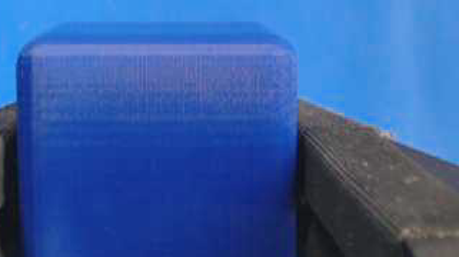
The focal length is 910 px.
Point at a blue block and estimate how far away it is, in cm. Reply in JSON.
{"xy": [158, 162], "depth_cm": 13.6}
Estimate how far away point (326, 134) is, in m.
0.134
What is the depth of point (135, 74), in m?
0.136
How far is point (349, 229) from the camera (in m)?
0.118
